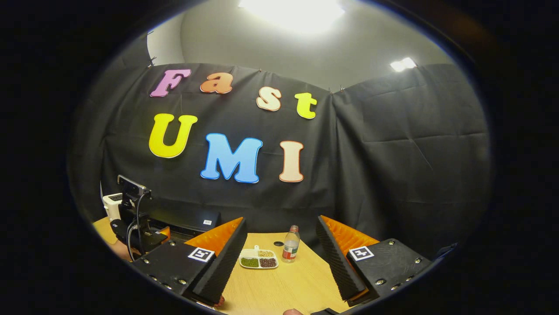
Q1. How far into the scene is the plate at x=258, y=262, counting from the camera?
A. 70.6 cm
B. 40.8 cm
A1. B. 40.8 cm

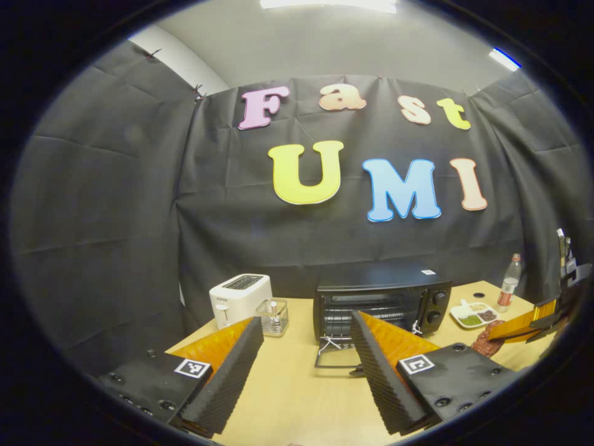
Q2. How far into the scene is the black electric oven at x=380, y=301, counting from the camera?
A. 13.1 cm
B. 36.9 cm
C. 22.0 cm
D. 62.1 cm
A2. D. 62.1 cm

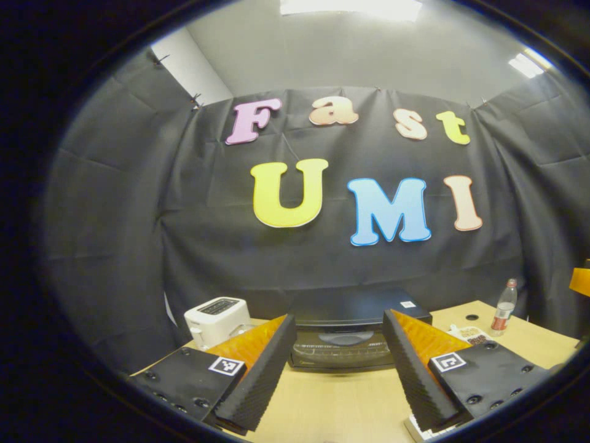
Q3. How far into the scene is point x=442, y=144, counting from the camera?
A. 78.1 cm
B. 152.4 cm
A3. A. 78.1 cm

